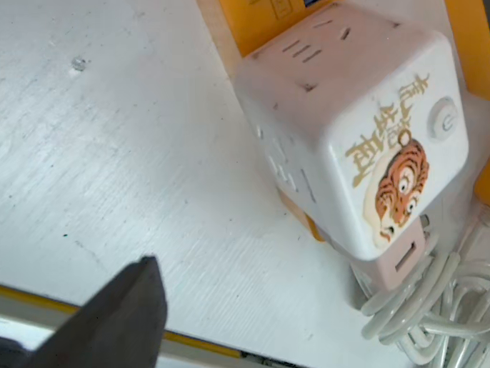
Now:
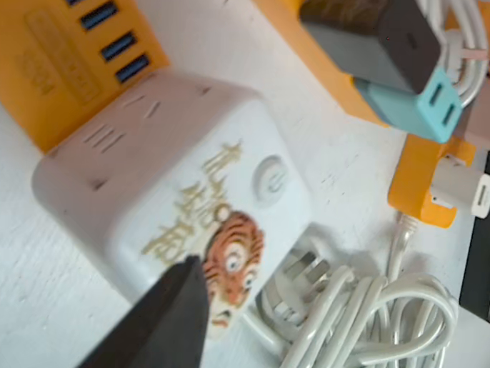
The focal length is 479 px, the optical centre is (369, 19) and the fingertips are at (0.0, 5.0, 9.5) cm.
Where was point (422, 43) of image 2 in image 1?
out of view
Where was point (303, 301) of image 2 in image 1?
[407, 250]
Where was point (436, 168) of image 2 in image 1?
out of view
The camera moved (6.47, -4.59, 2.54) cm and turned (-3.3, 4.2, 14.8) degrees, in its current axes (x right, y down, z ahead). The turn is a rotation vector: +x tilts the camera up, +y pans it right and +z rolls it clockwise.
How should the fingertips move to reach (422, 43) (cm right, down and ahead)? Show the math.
Same point in image 1: out of view, so can't triangulate
Depth by eye ≈ 22.3 cm
Right of the camera = (x − centre x) × depth / focal length = (422 − 369) × 22.3 / 479 = 2.5 cm
Down from the camera = (y − centre y) × depth / focal length = (43 − 19) × 22.3 / 479 = 1.1 cm
Offset = (right, down, depth) − fingertips = (2.5, 1.1, 22.3) − (0.0, 5.0, 9.5) = (2.5, -3.9, 12.8) cm
Between the fingers? no
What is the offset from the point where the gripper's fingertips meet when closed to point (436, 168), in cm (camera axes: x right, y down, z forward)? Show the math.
Same point in image 1: out of view, so can't triangulate
Depth by eye ≈ 33.4 cm
Right of the camera ≈ 4.7 cm
Down from the camera ≈ 9.7 cm
Offset = (right, down, depth) − fingertips = (4.7, 9.7, 33.4) − (0.0, 5.0, 9.5) = (4.7, 4.7, 23.9) cm
Between the fingers? no
